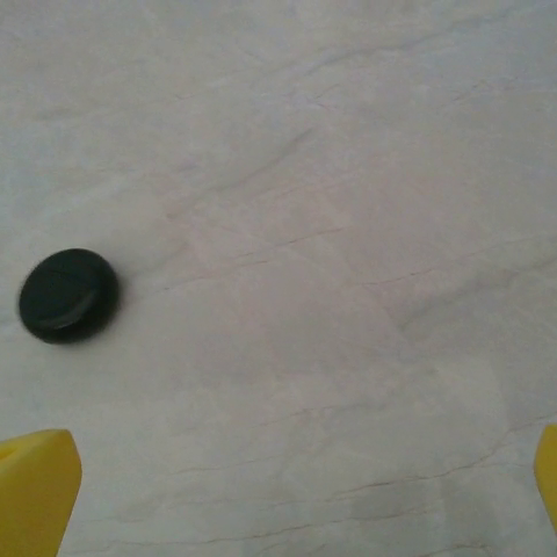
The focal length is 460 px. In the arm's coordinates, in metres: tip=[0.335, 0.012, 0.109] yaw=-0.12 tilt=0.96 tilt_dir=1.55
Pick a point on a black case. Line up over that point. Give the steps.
Black case: pixel (67, 295)
Where the gripper would land: (342, 485)
Offset right in the image ≈ -0.126 m
Offset up in the image ≈ 0.085 m
Image right, in the arm's axes = (cos(yaw), sin(yaw)) = (cos(-0.12), sin(-0.12)) = (0.993, -0.120)
Image up, in the arm's axes = (-sin(yaw), cos(yaw)) = (0.120, 0.993)
Move = offset right * image right + offset up * image up = -0.126 * (0.993, -0.120) + 0.085 * (0.120, 0.993) = (-0.115, 0.100) m
Goal = tip + move = (0.335, 0.012) + (-0.115, 0.100) = (0.220, 0.112) m
Length of the move = sqrt((-0.115)^2 + 0.100^2) = 0.152 m
Already lined up (within 0.02 m)? 0.152 >= 0.02, so no
